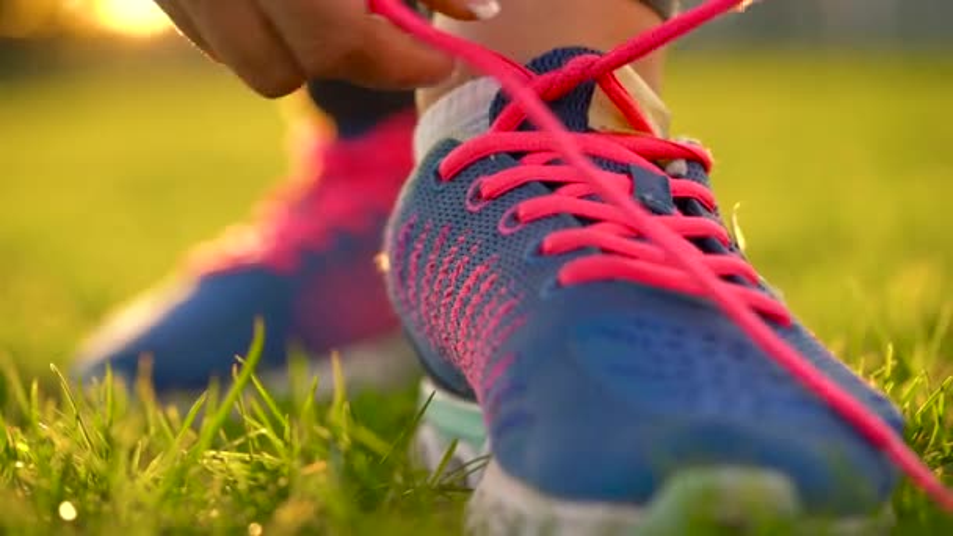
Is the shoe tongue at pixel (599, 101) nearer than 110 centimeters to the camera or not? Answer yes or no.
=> yes
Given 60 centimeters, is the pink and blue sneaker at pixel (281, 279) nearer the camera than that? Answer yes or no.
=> no
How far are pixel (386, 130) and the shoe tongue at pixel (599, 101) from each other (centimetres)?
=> 28.8
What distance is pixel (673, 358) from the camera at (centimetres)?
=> 51.8
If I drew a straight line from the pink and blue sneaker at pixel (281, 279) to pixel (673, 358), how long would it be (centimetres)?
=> 36.0
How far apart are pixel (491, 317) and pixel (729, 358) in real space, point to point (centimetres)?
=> 7.6
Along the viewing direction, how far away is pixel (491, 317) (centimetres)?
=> 56.0
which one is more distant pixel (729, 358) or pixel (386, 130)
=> pixel (386, 130)
